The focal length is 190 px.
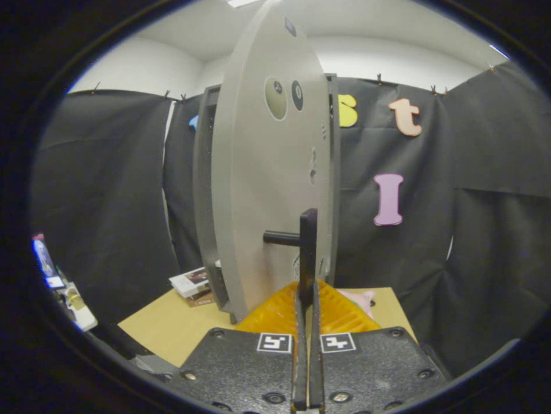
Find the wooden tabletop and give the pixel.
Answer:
[170, 325]

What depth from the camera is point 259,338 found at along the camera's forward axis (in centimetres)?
6.5

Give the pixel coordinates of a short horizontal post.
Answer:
[281,237]

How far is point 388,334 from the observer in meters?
0.05

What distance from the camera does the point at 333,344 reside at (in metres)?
0.06

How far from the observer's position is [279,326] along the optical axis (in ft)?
0.27

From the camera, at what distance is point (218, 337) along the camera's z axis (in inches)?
2.52

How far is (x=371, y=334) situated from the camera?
0.06 meters

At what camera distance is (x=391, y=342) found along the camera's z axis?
0.05m

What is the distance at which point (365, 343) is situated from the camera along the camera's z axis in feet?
0.17

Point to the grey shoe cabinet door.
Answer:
[269,189]

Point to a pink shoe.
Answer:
(362, 299)
